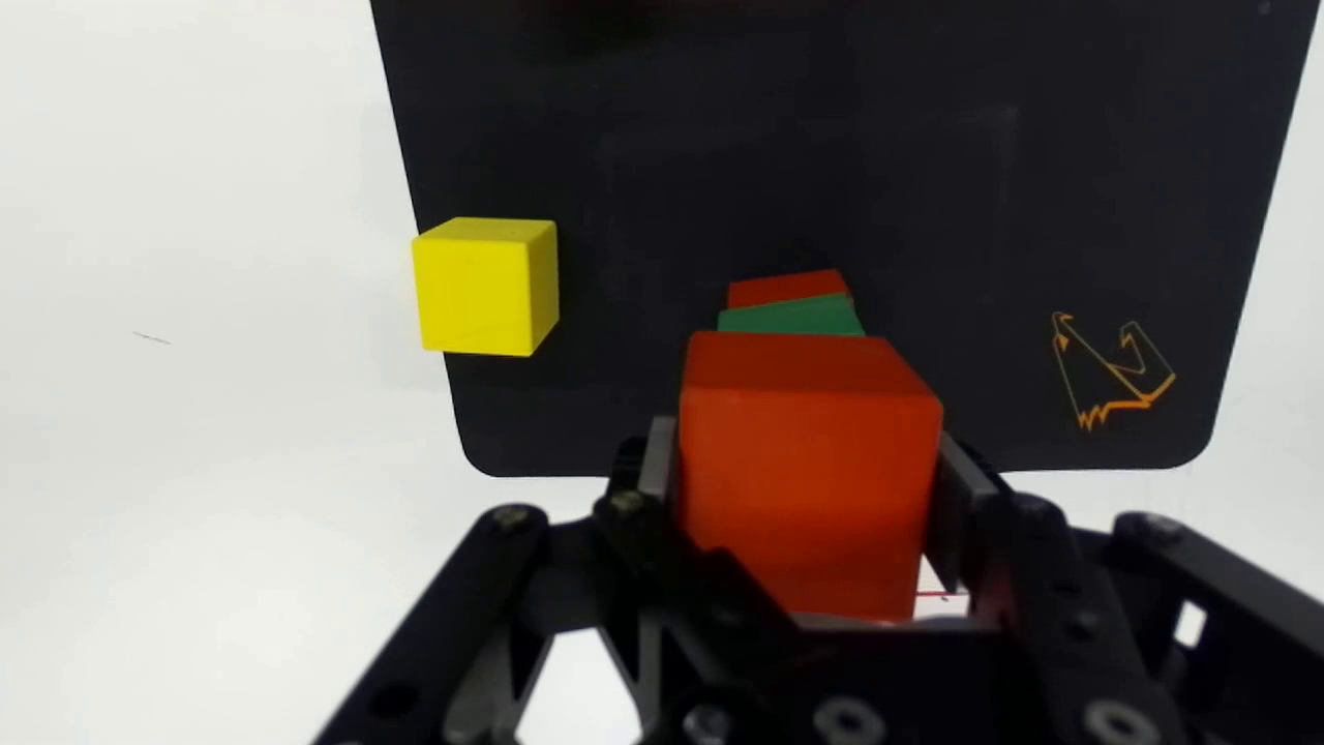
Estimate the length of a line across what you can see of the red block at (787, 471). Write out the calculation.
Physical size ~ 5.0 cm
Edges: (679, 460), (931, 486)
Size in the image = sqrt((931 - 679)**2 + (486 - 460)**2) = 253 px
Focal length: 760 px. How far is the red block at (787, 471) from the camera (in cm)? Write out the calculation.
Distance from the camera = focal length * physical size / size in the image = 760 * 5.0 / 253 = 15.0 cm
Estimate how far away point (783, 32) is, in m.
0.306
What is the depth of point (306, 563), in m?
0.444
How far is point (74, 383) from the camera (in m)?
0.413
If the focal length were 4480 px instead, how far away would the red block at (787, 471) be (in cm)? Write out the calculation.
Distance from the camera = focal length * physical size / size in the image = 4480 * 5.0 / 253 = 88.5 cm
